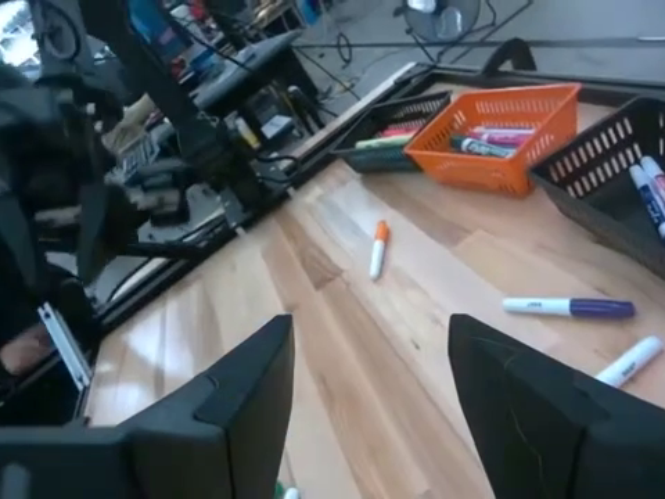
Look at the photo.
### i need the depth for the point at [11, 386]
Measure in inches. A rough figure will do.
around 30 inches

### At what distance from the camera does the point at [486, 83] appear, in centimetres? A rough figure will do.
around 63 centimetres

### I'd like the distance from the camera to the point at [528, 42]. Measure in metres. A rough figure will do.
around 2.82 metres

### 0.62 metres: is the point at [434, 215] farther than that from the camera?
no

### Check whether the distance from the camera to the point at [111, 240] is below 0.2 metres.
no

